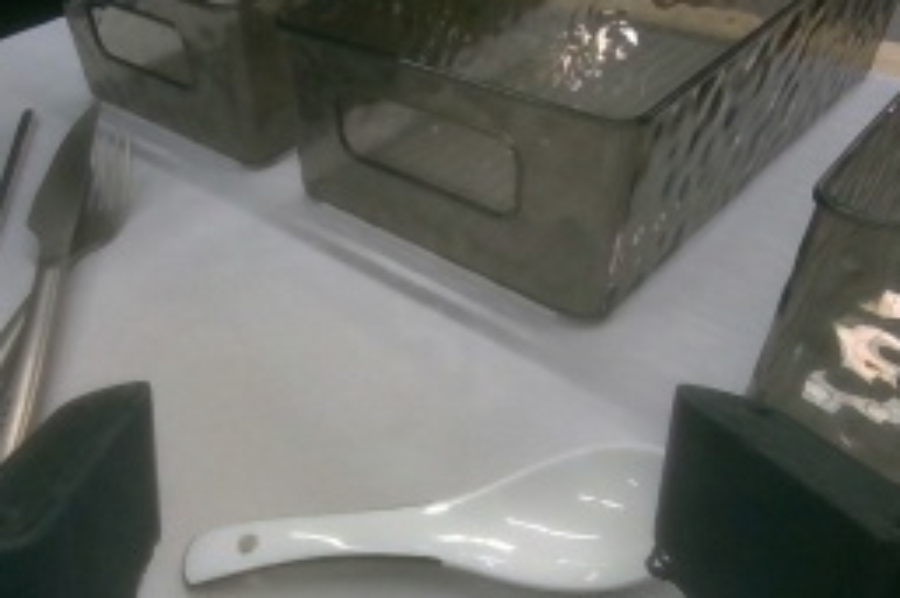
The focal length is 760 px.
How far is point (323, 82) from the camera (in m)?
0.289
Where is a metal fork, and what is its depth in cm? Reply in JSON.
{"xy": [106, 204], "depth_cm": 34.5}
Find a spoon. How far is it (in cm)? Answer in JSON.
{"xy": [548, 529], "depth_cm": 21.0}
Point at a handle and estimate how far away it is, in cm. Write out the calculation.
Location: (239, 547)
Endpoints: (187, 557), (424, 527)
Apparent size = sqrt((424 - 187)**2 + (557 - 527)**2) = 239 px
Real size ~ 6.5 cm
Depth = focal length * real size / apparent size = 760 * 6.5 / 239 = 20.7 cm
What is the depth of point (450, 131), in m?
0.259
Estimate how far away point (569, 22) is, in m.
0.442
